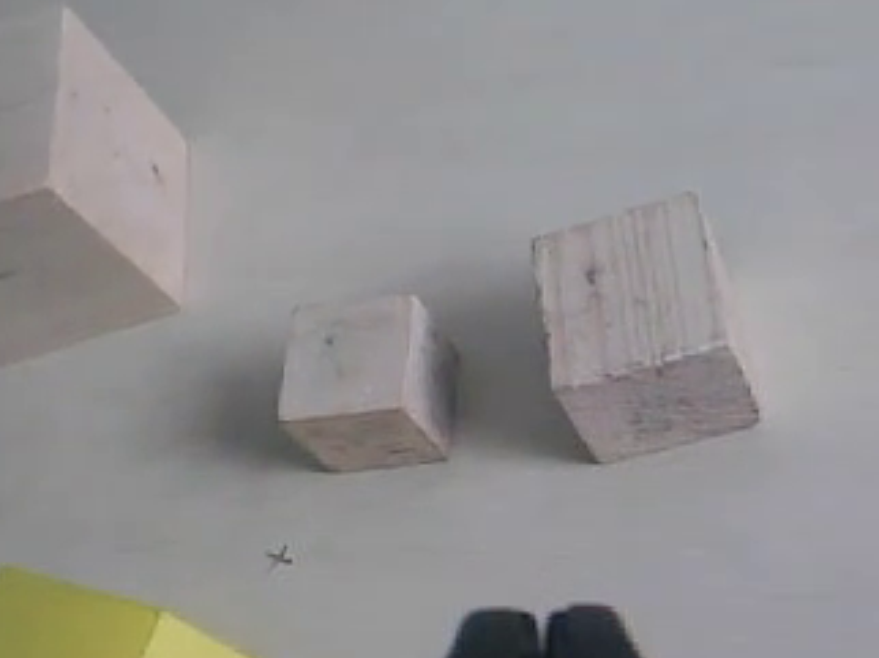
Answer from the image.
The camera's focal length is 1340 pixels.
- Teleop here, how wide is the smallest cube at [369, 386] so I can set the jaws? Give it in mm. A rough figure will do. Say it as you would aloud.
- Fifty-one millimetres.
